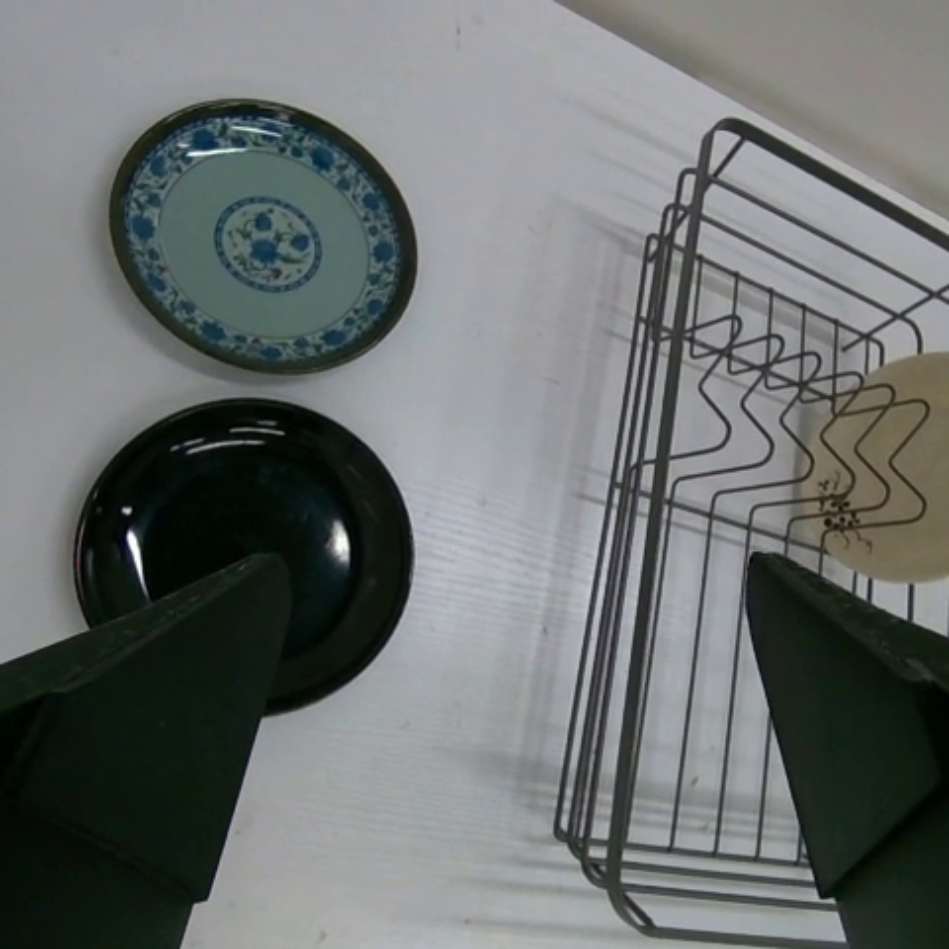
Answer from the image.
Question: Where the black plate at (234, 479) is the reference, is the rack at (787, 281) right or left of it in the photo?
Answer: right

Question: quick one: does the teal plate at (265, 242) move right or left to get to the rack at (787, 281)?
Answer: right

Question: Say whether the teal plate at (265, 242) appears up or down from the black plate at (234, 479) in the image.
Answer: up

Question: Does the teal plate at (265, 242) have a width above 20 centimeters? Yes or no?
Answer: No.

Question: Is the black plate at (234, 479) supposed to come closer to the camera or go farther from the camera to get to the rack at (787, 281)?
Answer: farther

Question: Direction in the image for moving the rack at (787, 281) to the black plate at (234, 479)? Answer up or down.
Answer: down

